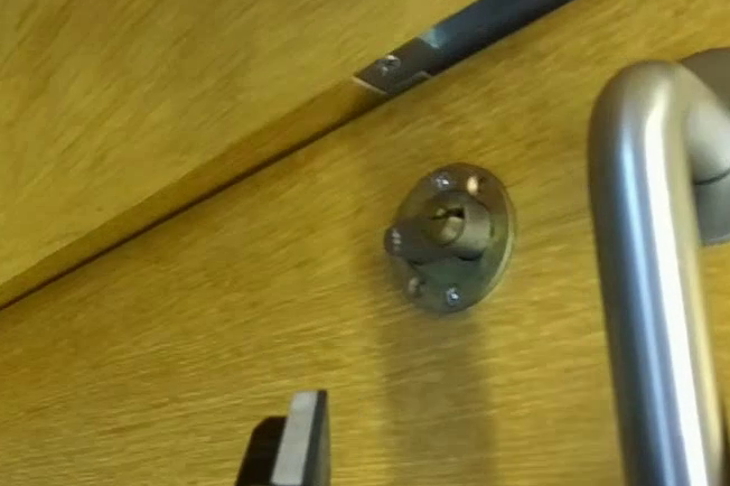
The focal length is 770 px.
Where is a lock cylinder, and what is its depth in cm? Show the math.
Location: (451, 234)
Edges: (418, 305), (483, 168)
Span in pixels = sqrt((483 - 418)^2 + (305 - 168)^2) = 152 px
True span ≈ 4.6 cm
Depth = focal length * true span / span in pixels = 770 * 4.6 / 152 = 23.3 cm
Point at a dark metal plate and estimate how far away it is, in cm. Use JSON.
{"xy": [496, 17], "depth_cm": 21.5}
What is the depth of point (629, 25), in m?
0.197
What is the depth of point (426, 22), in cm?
21.1
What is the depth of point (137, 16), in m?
0.194
